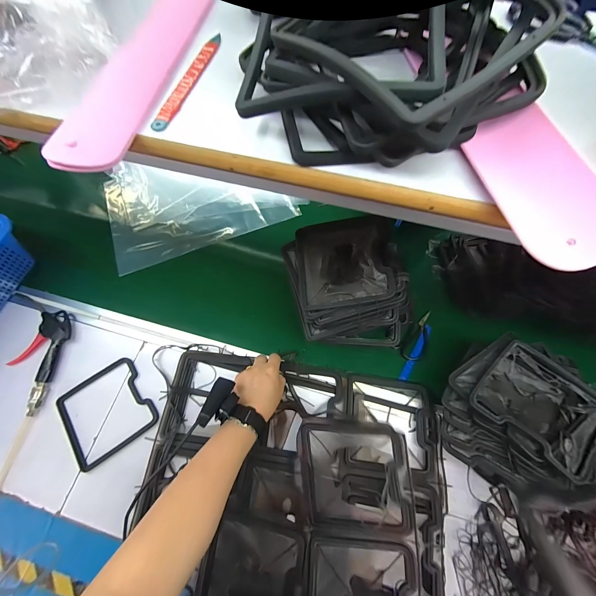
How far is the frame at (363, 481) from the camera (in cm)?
40.7
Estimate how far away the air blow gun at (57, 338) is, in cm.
53.7
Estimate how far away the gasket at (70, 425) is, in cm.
49.5
